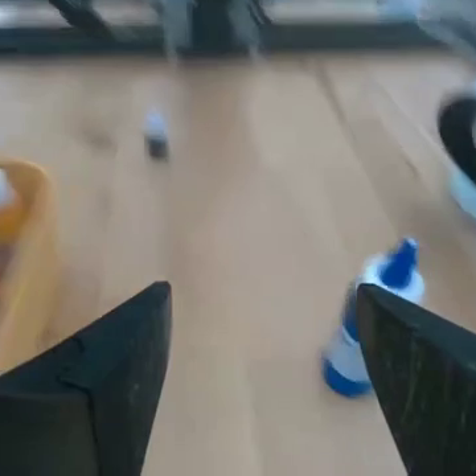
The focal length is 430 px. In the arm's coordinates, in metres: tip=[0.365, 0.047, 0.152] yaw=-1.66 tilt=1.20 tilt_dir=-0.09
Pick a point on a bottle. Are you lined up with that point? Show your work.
Bottle: at (345, 355)
Spot straight below the gripper: below the image
Gap right in the image ≈ 0.052 m
Gap up in the image ≈ 0.061 m
Image right, in the arm's axes = (cos(yaw), sin(yaw)) = (cos(-1.66), sin(-1.66)) = (-0.089, -0.996)
Image up, in the arm's axes = (-sin(yaw), cos(yaw)) = (0.996, -0.089)
Move = gap right * image right + gap up * image up = 0.052 * (-0.089, -0.996) + 0.061 * (0.996, -0.089) = (0.056, -0.057) m
Goal = tip + move = (0.365, 0.047) + (0.056, -0.057) = (0.421, -0.010) m
Length of the move = sqrt(0.056^2 + (-0.057)^2) = 0.080 m
Lined up (within 0.02 m)? 0.080 >= 0.02, so no
